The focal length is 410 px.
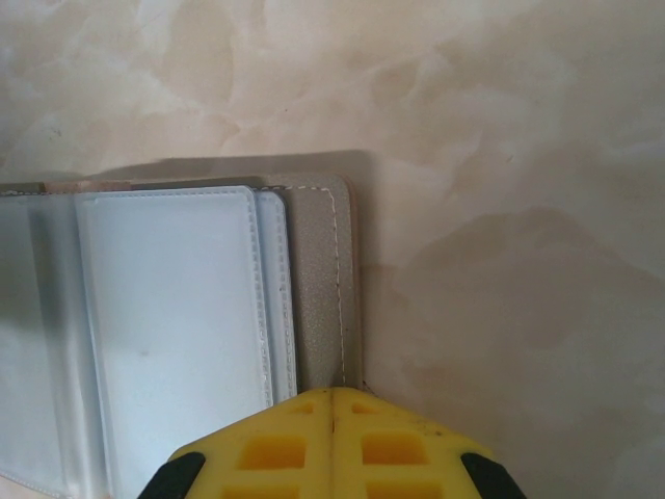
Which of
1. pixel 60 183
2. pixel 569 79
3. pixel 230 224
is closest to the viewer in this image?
pixel 569 79

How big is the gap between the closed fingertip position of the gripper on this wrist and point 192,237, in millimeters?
52

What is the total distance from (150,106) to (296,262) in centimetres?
5.9

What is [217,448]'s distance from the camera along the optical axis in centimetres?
6.6

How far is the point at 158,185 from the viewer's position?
10.8cm

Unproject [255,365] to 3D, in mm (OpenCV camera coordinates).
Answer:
(-18, 26, 95)

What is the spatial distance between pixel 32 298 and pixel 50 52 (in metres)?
0.073

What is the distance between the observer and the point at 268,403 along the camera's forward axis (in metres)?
0.097

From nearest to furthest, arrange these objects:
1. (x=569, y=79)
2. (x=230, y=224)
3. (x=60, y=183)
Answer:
(x=569, y=79) < (x=230, y=224) < (x=60, y=183)

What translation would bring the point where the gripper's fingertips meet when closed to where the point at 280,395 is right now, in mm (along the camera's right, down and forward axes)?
(-13, -2, 2)

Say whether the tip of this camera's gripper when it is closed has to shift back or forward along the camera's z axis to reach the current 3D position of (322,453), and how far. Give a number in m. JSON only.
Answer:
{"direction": "back", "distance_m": 0.029}

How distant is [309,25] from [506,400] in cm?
8.7

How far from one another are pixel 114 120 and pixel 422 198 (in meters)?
0.087

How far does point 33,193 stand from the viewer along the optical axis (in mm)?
121

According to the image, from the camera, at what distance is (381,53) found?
3.16 inches

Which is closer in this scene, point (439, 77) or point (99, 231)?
point (439, 77)

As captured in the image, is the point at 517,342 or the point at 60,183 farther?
the point at 60,183

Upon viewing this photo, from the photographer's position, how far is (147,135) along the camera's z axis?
0.351 ft

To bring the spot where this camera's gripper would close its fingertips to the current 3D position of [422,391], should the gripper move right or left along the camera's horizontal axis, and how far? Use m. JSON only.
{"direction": "right", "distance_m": 0.019}

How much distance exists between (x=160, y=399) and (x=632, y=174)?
0.385 ft

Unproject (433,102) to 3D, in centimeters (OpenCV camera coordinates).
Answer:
(1.9, -2.9, 7.8)

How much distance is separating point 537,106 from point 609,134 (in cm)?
1.2

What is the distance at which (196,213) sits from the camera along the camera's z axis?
0.310 ft

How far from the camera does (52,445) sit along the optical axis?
13.4 cm

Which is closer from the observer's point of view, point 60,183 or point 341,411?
point 341,411

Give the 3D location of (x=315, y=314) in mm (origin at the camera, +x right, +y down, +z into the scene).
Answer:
(-4, 13, 90)

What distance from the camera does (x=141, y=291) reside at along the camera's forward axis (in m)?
0.105
